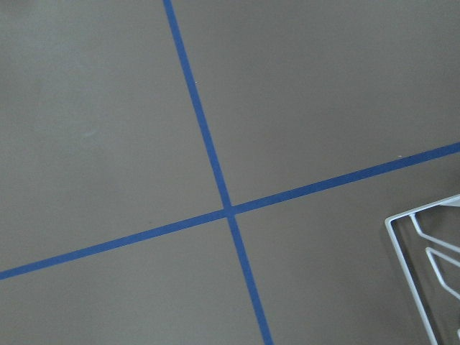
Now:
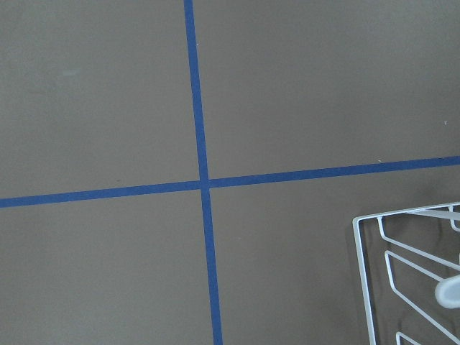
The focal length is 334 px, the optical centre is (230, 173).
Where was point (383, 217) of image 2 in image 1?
[416, 213]
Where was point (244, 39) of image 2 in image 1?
[239, 65]
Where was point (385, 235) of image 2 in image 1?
[422, 232]
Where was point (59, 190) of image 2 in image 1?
[100, 241]
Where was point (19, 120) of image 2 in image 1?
[55, 184]
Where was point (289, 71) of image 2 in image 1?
[289, 86]
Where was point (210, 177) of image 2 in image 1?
[233, 204]
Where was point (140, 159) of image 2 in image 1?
[166, 199]
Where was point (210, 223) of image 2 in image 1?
[242, 249]
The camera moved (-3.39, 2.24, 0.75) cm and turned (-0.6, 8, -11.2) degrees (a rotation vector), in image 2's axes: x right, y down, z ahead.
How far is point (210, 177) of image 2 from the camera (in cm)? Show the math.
Match in image 1: (233, 204)
Lens distortion: small
Without the rotation = (233, 204) rotated by (0.6, -8, 11.2) degrees = (181, 196)
Shift in x = 181 - 210 = -29 px
Pixels from centre = 181 - 230 = -49 px
Depth = (focal length · move right - pixels from centre · move ahead) / shift = (334 · (-3.39) - (-49) · 0.75) / (-29) = (-1132.26 - (-36.75)) / (-29) = -1095.51 / (-29) = 37.8 cm
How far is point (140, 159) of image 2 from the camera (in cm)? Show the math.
Match in image 1: (166, 199)
Lens distortion: small
Without the rotation = (166, 199) rotated by (0.6, -8, 11.2) degrees = (113, 178)
Shift in x = 113 - 140 = -27 px
Pixels from centre = 113 - 230 = -117 px
Depth = (focal length · move right - pixels from centre · move ahead) / shift = (334 · (-3.39) - (-117) · 0.75) / (-27) = (-1132.26 - (-87.75)) / (-27) = -1044.51 / (-27) = 38.7 cm
